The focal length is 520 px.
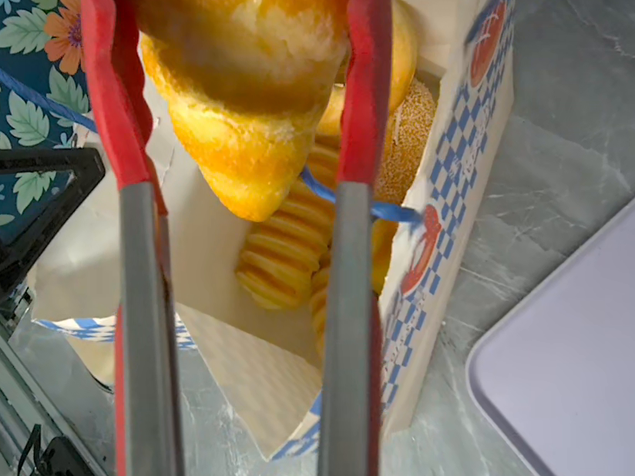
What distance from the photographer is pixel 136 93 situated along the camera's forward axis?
10.4 cm

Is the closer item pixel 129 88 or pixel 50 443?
pixel 129 88

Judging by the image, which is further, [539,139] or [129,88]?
[539,139]

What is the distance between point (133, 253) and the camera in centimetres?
8.4

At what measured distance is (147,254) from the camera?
8.5cm

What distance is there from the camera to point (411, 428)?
43.6 cm

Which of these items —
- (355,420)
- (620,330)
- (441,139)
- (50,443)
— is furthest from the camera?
(50,443)

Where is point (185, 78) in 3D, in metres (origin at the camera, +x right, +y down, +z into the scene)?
(-0.033, -0.037, 0.123)

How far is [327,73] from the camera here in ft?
0.41

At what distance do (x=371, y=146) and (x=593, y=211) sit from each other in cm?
38.9

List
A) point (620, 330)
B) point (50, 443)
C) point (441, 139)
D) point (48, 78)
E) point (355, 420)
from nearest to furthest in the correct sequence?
1. point (355, 420)
2. point (441, 139)
3. point (620, 330)
4. point (50, 443)
5. point (48, 78)

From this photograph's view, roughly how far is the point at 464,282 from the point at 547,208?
8.3 cm

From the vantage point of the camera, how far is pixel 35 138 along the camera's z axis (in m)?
0.58

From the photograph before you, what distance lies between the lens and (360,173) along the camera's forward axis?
91 mm

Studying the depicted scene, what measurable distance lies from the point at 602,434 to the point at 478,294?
118 millimetres

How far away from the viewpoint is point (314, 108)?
13.0 cm

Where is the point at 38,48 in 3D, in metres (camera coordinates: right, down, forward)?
(-0.313, -0.200, 0.538)

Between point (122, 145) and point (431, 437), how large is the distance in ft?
1.29

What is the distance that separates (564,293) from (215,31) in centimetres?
37.5

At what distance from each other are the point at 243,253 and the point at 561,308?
24.1 cm

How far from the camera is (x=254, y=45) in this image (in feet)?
0.39

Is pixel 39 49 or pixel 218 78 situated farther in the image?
pixel 39 49

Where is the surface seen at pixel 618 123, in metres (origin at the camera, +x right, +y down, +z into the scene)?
(0.229, -0.085, 0.440)
